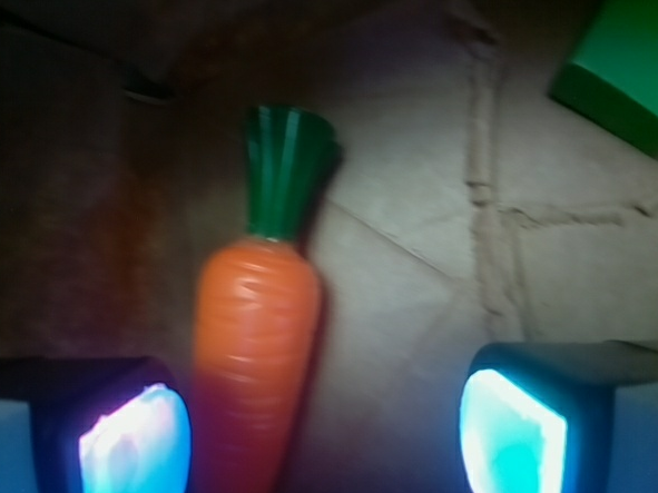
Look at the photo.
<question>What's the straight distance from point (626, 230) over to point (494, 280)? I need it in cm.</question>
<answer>3.1</answer>
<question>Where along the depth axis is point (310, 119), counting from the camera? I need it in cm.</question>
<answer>8.7</answer>
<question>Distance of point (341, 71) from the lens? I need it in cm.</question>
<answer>10.1</answer>
